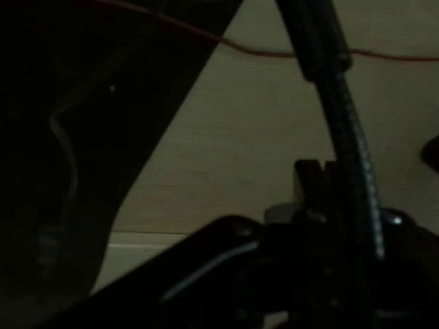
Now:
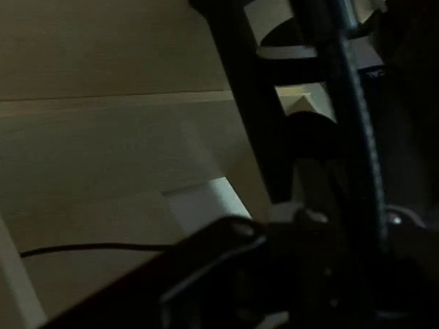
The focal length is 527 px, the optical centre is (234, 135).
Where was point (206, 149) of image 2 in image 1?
hidden
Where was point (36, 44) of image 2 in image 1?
[284, 187]
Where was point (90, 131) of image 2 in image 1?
hidden
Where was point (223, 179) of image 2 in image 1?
out of view
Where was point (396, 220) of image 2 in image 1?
on the gripper
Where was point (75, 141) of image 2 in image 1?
hidden
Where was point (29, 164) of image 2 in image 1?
hidden
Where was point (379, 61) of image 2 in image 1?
out of view
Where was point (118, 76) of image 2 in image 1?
hidden
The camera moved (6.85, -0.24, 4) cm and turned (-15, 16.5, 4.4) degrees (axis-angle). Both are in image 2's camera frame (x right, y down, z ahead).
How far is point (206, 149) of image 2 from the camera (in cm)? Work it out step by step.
Match in image 1: hidden, so can't triangulate
Depth by eye ≈ 82.5 cm
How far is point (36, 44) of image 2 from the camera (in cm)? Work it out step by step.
Match in image 1: (284, 187)
Lens distortion: small
Corrected for the turn = (284, 187) rotated by (15, -16.5, -4.4) degrees = (128, 49)
Shift in x = 128 − 36 = 92 px
Pixels from centre = 128 − 234 = -106 px
Depth = (focal length × move right − pixels from centre × move ahead) ÷ shift = (527 × 6.85 − (-106) × 4) ÷ 92 = (3609.95 − (-424)) ÷ 92 = 4033.95 ÷ 92 = 43.8 cm
